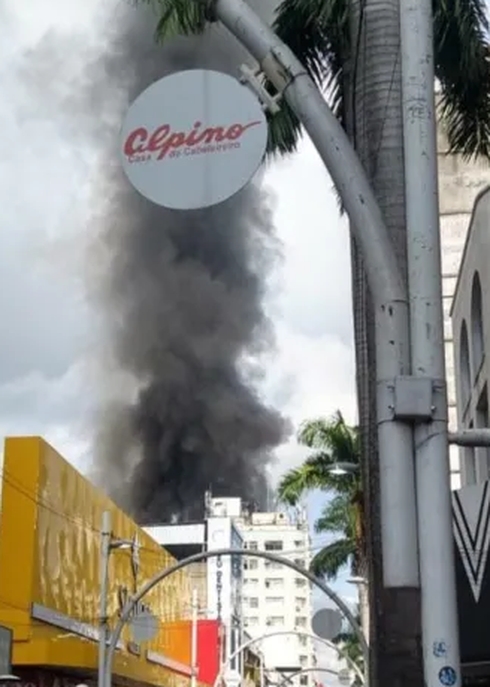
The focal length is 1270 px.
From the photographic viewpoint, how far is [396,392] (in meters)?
5.70

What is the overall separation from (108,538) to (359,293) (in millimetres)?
22395

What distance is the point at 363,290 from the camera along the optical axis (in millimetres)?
11331

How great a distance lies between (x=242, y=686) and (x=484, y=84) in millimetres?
63657

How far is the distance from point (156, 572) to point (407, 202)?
41556 millimetres

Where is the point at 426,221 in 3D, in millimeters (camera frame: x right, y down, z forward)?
(856, -574, 5979)

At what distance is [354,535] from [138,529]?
8.55 meters

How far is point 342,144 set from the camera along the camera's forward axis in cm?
598

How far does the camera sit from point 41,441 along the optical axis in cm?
3105

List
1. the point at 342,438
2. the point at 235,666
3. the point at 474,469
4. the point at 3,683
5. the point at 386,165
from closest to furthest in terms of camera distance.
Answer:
the point at 386,165 < the point at 3,683 < the point at 474,469 < the point at 342,438 < the point at 235,666

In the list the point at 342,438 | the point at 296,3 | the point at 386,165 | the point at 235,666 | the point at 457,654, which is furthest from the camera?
the point at 235,666

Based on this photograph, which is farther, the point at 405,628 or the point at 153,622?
the point at 153,622

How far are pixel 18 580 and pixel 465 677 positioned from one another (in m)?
10.5

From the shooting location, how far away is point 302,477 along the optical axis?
1928 inches

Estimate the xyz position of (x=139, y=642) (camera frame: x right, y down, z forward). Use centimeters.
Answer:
(-328, 932, 4011)

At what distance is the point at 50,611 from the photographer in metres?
30.7

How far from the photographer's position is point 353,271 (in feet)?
40.0

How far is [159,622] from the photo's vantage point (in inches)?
1757

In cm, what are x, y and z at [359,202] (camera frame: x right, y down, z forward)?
(53, -66, 591)

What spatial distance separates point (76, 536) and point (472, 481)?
11155mm

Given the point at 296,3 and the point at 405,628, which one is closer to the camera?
the point at 405,628

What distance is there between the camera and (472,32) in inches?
697

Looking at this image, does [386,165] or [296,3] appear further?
[296,3]
